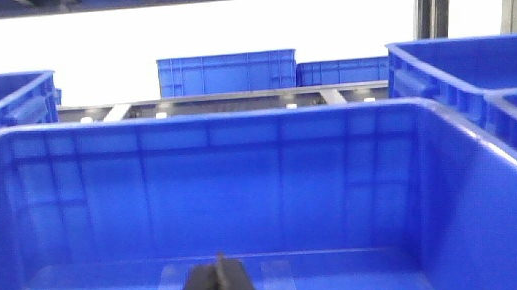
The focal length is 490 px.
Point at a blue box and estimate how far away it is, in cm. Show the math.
Position in the image: (266, 70)
Edge pixels: (159, 79), (295, 68)
Size in pixels = sqrt((295 - 159)^2 + (79 - 68)^2) = 136 px
Physical size ≈ 41.8 cm
Depth = focal length * physical size / size in pixels = 490 * 41.8 / 136 = 150.6 cm
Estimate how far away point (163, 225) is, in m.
0.521
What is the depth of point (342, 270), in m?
0.495
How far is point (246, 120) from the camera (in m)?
0.475
